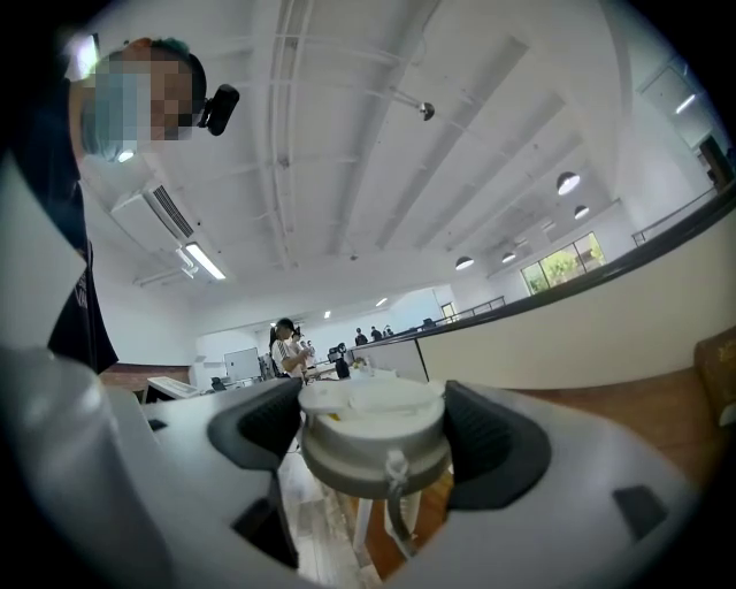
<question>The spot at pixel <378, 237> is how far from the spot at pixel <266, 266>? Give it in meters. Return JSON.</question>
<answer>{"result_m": 3.01}</answer>
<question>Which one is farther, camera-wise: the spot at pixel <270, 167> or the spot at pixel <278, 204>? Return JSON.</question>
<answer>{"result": "spot at pixel <278, 204>"}</answer>
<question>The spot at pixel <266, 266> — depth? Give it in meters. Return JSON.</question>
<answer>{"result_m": 3.83}</answer>
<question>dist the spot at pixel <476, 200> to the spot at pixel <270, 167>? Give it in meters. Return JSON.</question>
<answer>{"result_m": 4.43}</answer>
